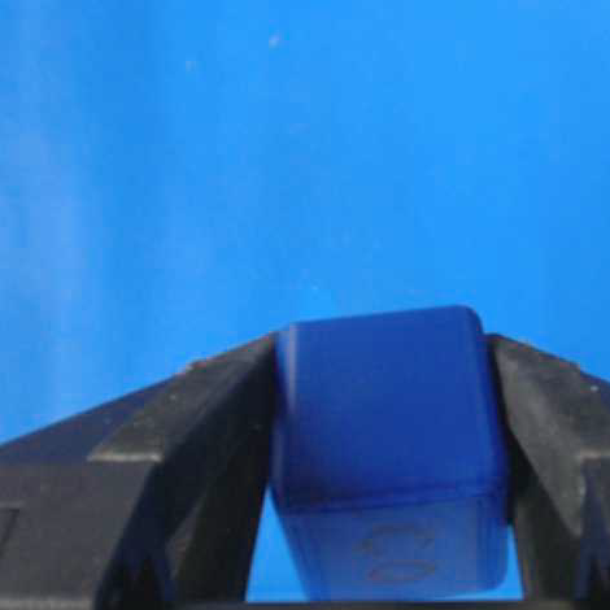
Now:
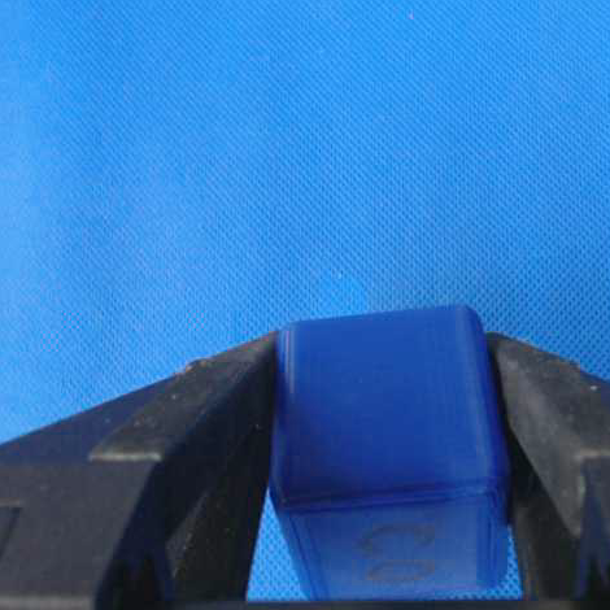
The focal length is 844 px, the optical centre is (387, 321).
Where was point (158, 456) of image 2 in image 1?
on the gripper
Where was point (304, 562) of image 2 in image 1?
moved
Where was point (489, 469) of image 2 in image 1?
moved
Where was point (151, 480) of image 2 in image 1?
on the gripper
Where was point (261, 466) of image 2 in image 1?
on the gripper
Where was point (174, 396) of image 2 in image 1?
on the gripper
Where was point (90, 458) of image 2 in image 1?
on the gripper
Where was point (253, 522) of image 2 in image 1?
on the gripper
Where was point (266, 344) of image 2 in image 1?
on the gripper
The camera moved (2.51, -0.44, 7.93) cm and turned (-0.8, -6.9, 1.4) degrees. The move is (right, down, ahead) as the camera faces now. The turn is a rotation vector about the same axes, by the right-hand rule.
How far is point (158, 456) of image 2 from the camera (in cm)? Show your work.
Same point in image 1: it moves with the camera, so can't triangulate
Estimated depth ≈ 9.3 cm
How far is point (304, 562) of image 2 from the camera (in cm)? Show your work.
Same point in image 1: it moved, so can't triangulate
Estimated depth ≈ 13.6 cm
